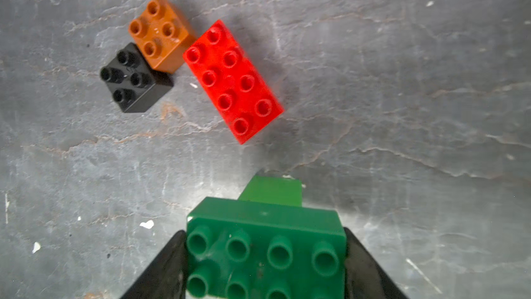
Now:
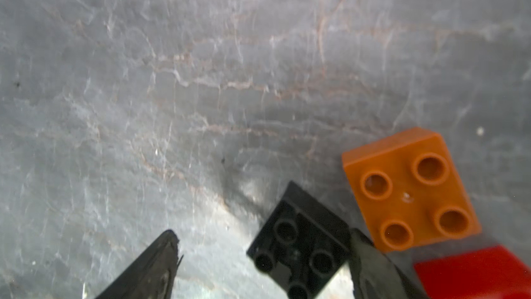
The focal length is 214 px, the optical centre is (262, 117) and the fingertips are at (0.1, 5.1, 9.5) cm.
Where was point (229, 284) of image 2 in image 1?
[106, 132]
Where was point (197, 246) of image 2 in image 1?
[82, 115]
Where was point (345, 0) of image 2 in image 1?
out of view
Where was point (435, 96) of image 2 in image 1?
out of view
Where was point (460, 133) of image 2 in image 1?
out of view
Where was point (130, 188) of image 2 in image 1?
[31, 95]
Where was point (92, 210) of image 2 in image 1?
[5, 127]
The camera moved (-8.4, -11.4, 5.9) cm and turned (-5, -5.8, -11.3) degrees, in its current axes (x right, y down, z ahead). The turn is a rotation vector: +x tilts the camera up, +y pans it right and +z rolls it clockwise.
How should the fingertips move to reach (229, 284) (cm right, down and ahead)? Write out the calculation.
Match in image 1: (106, 132)
Lens distortion: small
Without the rotation = (106, 132) rotated by (5, 5.8, 11.3) degrees = (138, 86)
Shift in y = 86 - 284 = -198 px
Pixels from centre = 86 - 117 = -31 px
Depth = (focal length * move down - pixels from centre * move ahead) / shift = (214 * (-11.4) - (-31) * 5.9) / (-198) = (-2439.6 - (-182.9)) / (-198) = -2256.7 / (-198) = 11.4 cm
Right of the camera: about -1.7 cm
Down from the camera: about 8.3 cm
Offset = (right, down, depth) - fingertips = (-1.7, 8.3, 11.4) - (0.1, 5.1, 9.5) = (-1.8, 3.2, 1.9) cm
Between the fingers? no
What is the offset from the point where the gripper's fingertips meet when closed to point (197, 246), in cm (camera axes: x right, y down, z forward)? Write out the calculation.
Match in image 1: (82, 115)
Lens distortion: small
Without the rotation = (82, 115) rotated by (5, 5.8, 11.3) degrees = (120, 66)
Shift in y = 66 - 246 = -180 px
Pixels from centre = 66 - 117 = -51 px
Depth = (focal length * move down - pixels from centre * move ahead) / shift = (214 * (-11.4) - (-51) * 5.9) / (-180) = (-2439.6 - (-300.9)) / (-180) = -2138.7 / (-180) = 11.9 cm
Right of the camera: about -3.6 cm
Down from the camera: about 6.7 cm
Offset = (right, down, depth) - fingertips = (-3.6, 6.7, 11.9) - (0.1, 5.1, 9.5) = (-3.7, 1.6, 2.4) cm
Between the fingers? no
